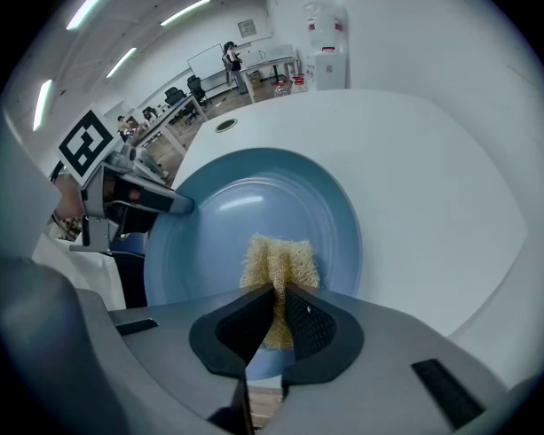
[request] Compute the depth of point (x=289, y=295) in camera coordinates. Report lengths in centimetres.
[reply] roughly 9.3 cm
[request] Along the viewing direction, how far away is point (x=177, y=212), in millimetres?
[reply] roughly 167 mm
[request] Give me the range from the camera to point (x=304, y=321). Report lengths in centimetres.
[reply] roughly 7.0 cm
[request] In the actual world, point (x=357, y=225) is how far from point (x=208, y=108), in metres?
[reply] roughly 4.712 m
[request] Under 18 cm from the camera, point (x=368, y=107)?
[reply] no
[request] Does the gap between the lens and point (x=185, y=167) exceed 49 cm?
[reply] no
